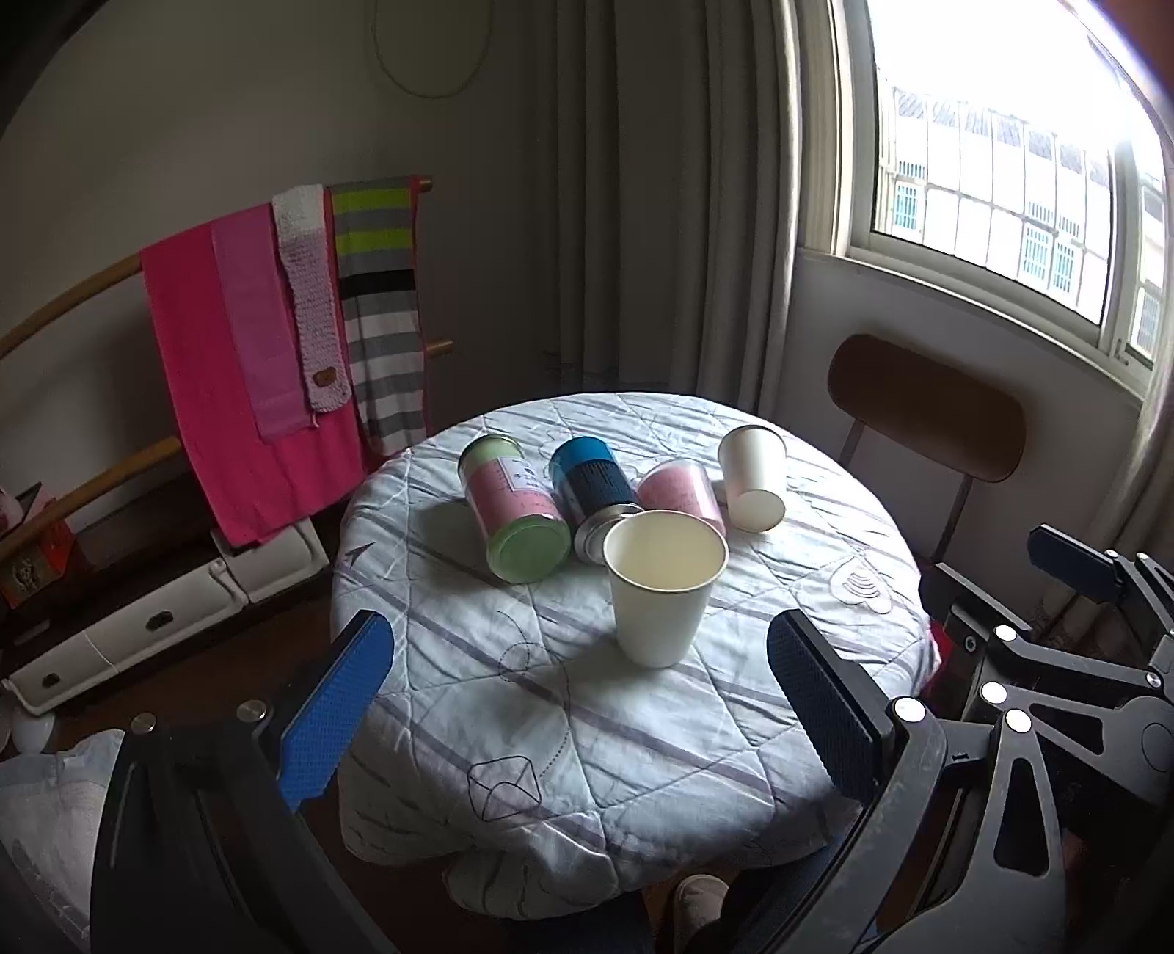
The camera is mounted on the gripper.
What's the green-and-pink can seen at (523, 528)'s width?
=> Around 0.061 m.
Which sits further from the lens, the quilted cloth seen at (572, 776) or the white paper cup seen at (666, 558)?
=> The white paper cup.
